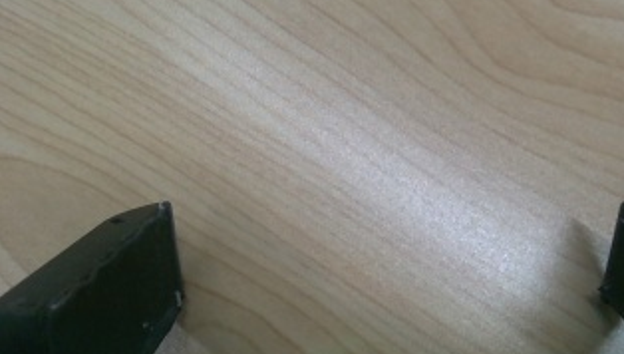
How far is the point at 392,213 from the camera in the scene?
3.86 inches

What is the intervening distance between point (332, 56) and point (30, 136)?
0.252 ft

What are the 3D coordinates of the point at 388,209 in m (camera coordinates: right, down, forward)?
(0.018, 0.008, 0.098)

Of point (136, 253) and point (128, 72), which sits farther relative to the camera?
point (128, 72)

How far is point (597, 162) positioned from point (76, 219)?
12.3cm

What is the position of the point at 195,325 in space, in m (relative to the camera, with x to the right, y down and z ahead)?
(-0.025, 0.032, 0.095)

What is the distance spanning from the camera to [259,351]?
0.093 m

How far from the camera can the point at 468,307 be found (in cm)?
9.1

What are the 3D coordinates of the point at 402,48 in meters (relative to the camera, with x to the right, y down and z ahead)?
(0.023, -0.033, 0.110)

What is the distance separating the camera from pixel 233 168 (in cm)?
10.5

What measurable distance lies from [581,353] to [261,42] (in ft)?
0.343

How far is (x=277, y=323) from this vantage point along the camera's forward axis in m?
0.094

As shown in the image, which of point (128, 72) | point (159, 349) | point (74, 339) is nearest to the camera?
point (74, 339)

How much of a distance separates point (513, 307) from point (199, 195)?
7.5 centimetres

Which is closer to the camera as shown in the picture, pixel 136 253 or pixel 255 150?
pixel 136 253

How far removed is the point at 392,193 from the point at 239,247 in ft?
0.121

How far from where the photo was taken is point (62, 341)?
5.8 centimetres

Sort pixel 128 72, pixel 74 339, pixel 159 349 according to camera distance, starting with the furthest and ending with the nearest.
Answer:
pixel 128 72, pixel 159 349, pixel 74 339

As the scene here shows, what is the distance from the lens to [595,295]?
0.089 m

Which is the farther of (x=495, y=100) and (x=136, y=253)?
(x=495, y=100)

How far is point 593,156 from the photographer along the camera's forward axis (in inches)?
3.83

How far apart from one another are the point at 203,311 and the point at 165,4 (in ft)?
0.263

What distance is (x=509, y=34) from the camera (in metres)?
0.108
